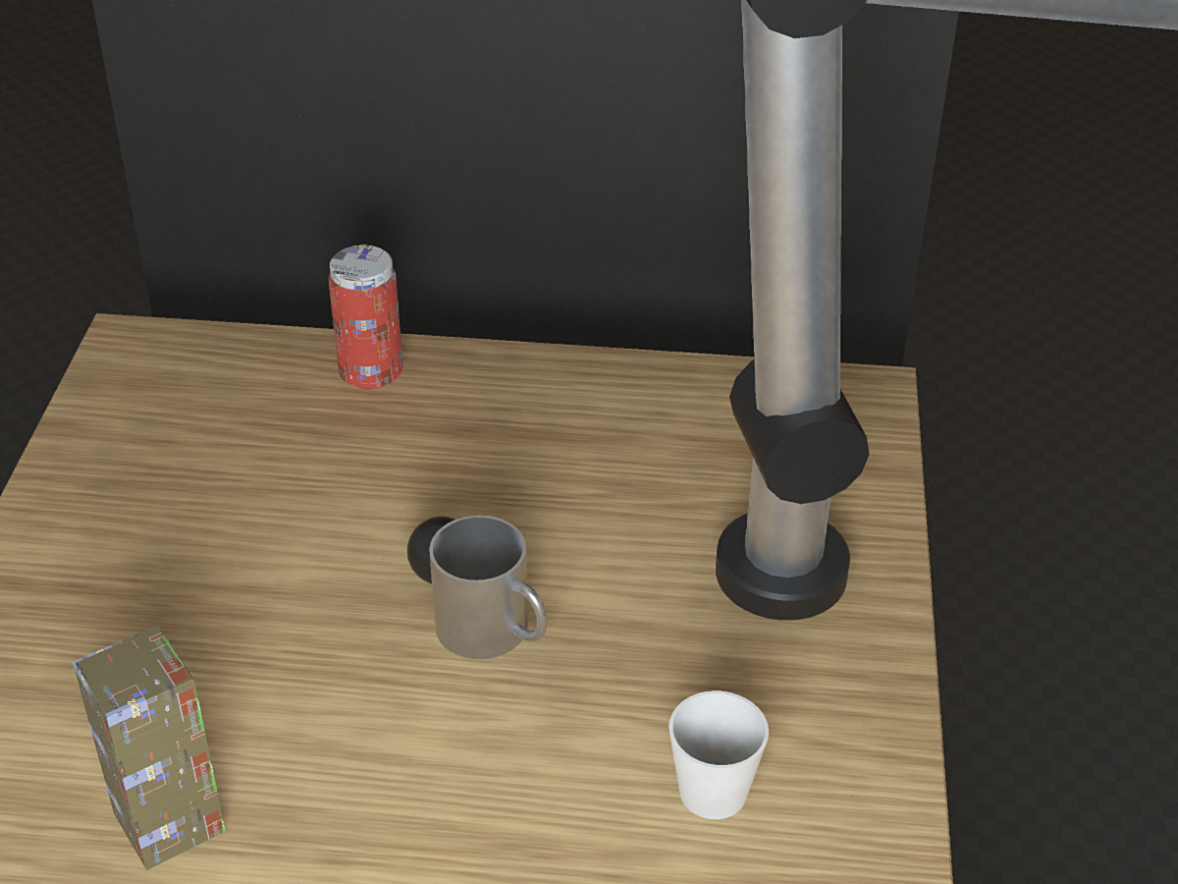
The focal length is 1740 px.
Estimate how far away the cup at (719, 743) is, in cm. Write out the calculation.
Real span ≈ 10.7 cm
Edge pixels: (719, 691), (719, 818)
Span in pixels = 818 - 691 = 127 px
Depth = focal length * real span / span in pixels = 1740 * 10.7 / 127 = 146.6 cm
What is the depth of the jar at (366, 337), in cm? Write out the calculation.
Real span ≈ 15.9 cm
Edge pixels: (359, 245), (370, 388)
Span in pixels = sqrt((370 - 359)^2 + (388 - 245)^2) = 143 px
Depth = focal length * real span / span in pixels = 1740 * 15.9 / 143 = 193.5 cm
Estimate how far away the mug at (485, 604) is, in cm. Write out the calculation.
Real span ≈ 13.1 cm
Edge pixels: (460, 519), (500, 654)
Span in pixels = sqrt((500 - 460)^2 + (654 - 519)^2) = 141 px
Depth = focal length * real span / span in pixels = 1740 * 13.1 / 141 = 161.7 cm
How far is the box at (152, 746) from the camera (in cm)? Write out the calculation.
Real span ≈ 9.0 cm
Edge pixels: (100, 761), (204, 733)
Span in pixels = sqrt((204 - 100)^2 + (761 - 733)^2) = 108 px
Depth = focal length * real span / span in pixels = 1740 * 9.0 / 108 = 145.0 cm
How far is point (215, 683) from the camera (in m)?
1.599
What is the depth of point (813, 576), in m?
1.662
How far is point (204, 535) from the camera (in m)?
1.747
